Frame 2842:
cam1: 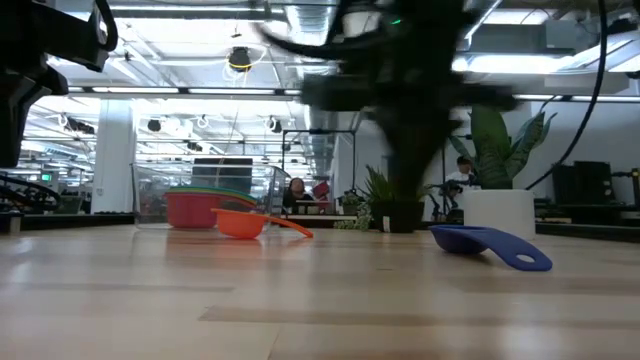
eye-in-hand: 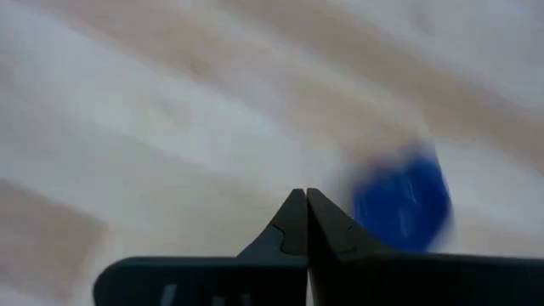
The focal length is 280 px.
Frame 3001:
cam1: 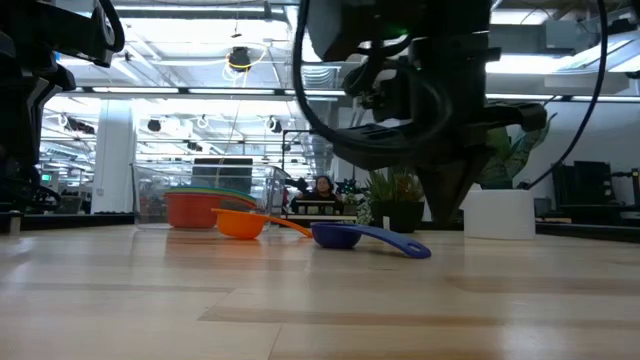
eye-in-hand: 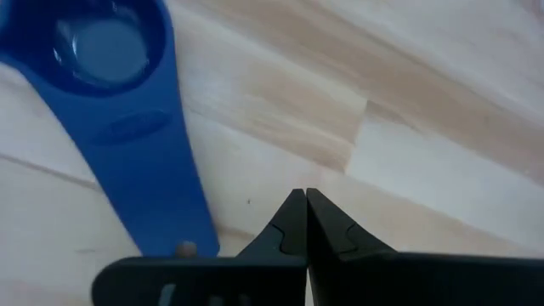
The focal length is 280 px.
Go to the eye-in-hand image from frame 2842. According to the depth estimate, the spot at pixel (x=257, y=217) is 151 mm from the camera.
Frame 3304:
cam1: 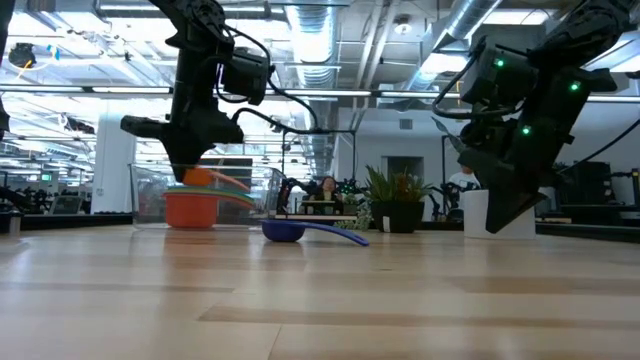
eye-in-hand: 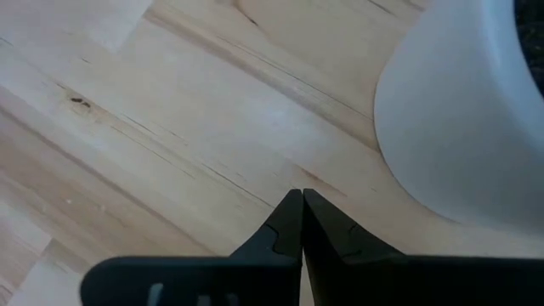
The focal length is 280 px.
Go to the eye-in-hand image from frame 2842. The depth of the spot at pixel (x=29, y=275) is 137 mm.
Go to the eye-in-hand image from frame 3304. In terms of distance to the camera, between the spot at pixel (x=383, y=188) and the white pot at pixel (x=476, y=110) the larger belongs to the spot at pixel (x=383, y=188).
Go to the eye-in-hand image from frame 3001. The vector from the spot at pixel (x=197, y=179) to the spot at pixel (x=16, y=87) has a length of 77 mm.
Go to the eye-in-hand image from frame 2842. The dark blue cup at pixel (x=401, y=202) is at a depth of 161 mm.
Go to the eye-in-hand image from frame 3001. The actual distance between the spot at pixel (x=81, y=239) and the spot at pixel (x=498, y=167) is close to 232 mm.
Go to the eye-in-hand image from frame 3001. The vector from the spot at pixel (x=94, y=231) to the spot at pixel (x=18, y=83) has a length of 64 mm.
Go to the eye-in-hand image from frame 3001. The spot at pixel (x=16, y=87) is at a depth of 106 mm.
